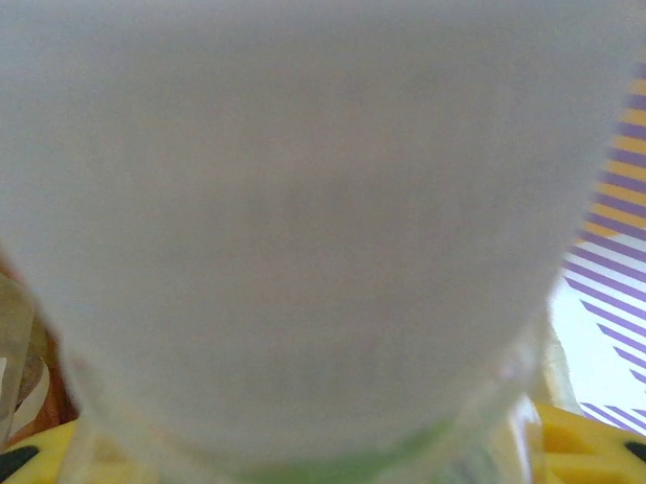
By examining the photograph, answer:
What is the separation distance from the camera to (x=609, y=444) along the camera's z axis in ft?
0.20

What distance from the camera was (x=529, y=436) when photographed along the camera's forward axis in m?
0.07

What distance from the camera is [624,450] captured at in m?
0.06

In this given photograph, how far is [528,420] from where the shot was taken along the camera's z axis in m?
0.07

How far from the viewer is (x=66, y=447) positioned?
0.06 metres

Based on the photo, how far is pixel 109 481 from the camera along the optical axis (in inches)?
2.25

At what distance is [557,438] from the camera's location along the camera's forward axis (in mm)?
65

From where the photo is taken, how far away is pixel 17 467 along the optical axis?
57mm

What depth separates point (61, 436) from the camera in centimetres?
6.5
